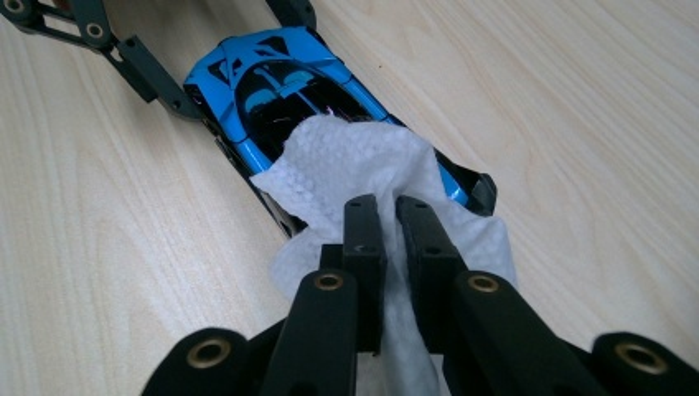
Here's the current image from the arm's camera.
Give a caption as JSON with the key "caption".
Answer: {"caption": "Gripper wiping a blue toy car with a white cloth"}
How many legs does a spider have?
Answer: Eight
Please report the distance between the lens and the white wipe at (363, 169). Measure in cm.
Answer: 9.1 centimetres.
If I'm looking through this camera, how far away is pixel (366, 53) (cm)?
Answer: 19.6 centimetres.
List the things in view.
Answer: Blue toy car, white wipe, two black grippers, wood-grain surface
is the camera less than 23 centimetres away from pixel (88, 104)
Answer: Yep.
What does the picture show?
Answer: A black robotic gripper holds a white wipe against a blue toy car on a pale wood-grain surface, while another black gripper is at the car's far end.
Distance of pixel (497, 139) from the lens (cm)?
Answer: 17.6 centimetres.
